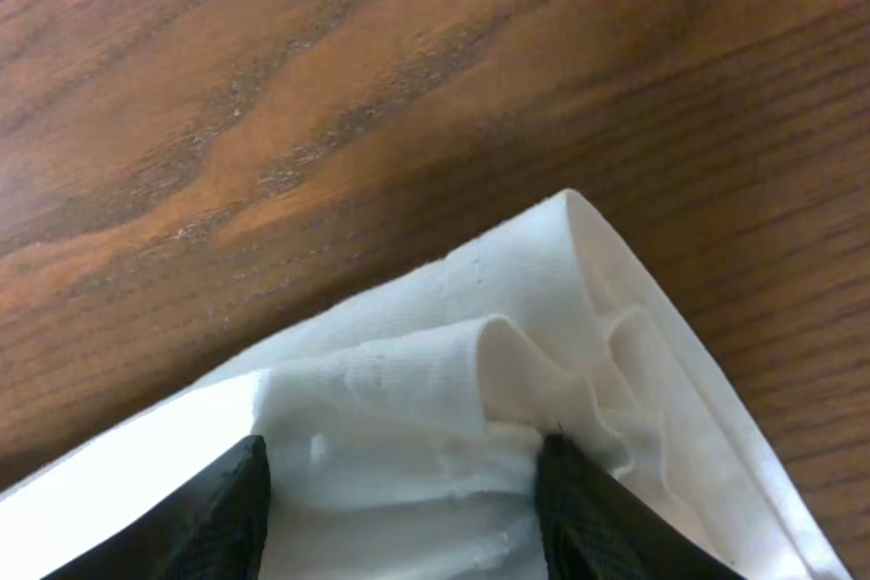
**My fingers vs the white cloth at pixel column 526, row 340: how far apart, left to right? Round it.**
Right: 2 centimetres.

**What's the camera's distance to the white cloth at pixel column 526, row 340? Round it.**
9 centimetres.

